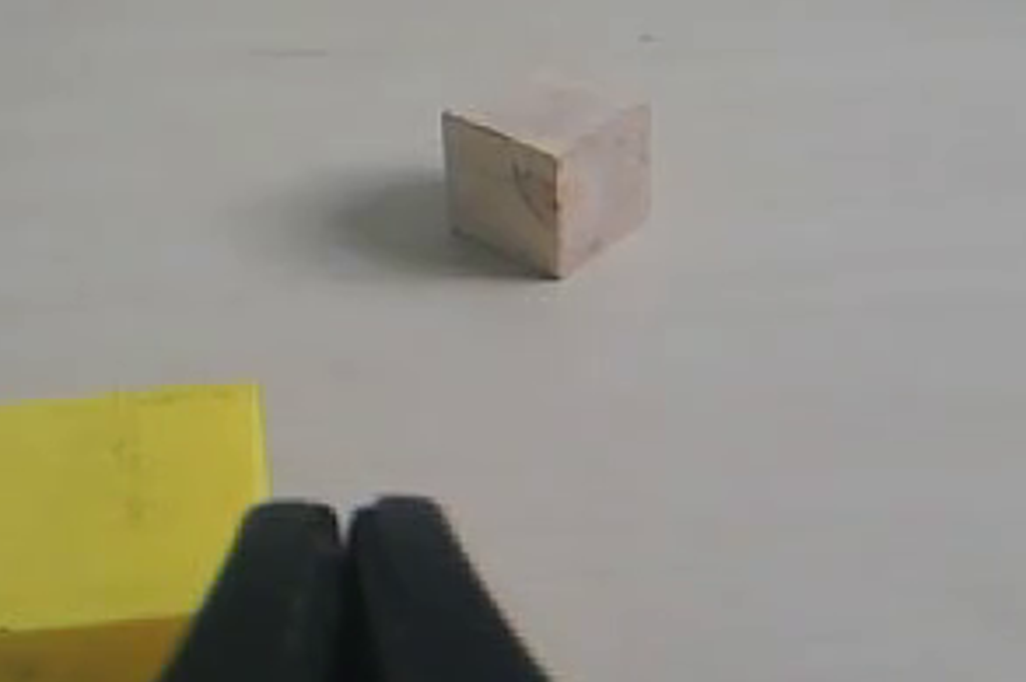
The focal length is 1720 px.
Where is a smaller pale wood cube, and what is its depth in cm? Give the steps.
Pixel: (544, 162)
Edges: (446, 176), (649, 176)
Size in pixels = 649 - 446 = 203 px
Real size ≈ 5.5 cm
Depth = focal length · real size / size in pixels = 1720 · 5.5 / 203 = 46.6 cm
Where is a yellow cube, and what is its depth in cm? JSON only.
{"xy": [92, 512], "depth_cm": 31.0}
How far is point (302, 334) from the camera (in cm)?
44.7
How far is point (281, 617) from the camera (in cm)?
9.7
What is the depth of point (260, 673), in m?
0.091
